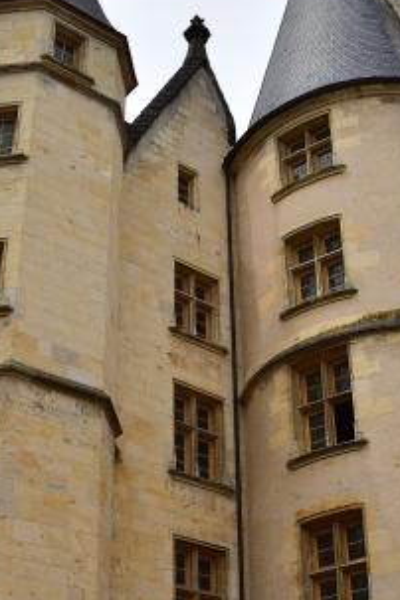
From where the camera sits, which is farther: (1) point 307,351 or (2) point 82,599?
(1) point 307,351

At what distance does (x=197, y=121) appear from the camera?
893 inches

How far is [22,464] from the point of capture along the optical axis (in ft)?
48.8

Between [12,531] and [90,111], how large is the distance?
847 centimetres

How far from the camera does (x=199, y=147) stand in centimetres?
2234

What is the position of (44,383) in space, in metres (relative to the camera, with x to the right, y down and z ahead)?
(-2.32, 1.24, 15.78)

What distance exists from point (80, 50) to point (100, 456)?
8.39 meters

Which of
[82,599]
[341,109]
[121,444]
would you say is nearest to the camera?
[82,599]

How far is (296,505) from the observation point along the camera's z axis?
17311 millimetres

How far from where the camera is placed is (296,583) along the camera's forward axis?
16.7 meters

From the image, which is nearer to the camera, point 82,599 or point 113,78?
point 82,599

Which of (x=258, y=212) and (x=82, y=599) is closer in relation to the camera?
(x=82, y=599)

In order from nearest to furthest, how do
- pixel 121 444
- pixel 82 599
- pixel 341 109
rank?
pixel 82 599, pixel 121 444, pixel 341 109

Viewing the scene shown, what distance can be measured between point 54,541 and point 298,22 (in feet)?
44.8

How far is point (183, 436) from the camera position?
18619 millimetres

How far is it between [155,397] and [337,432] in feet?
10.5

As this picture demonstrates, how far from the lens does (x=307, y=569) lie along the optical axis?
16.9m

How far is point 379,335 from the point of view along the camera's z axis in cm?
1772

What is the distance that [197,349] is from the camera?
1958 cm

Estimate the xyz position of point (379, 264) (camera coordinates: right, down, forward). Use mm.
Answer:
(3096, -607, 18448)

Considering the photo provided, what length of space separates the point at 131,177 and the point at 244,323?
3.51m

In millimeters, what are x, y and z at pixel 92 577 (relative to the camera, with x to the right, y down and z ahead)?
(-1528, 3905, 14678)

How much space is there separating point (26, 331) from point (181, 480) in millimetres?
3782
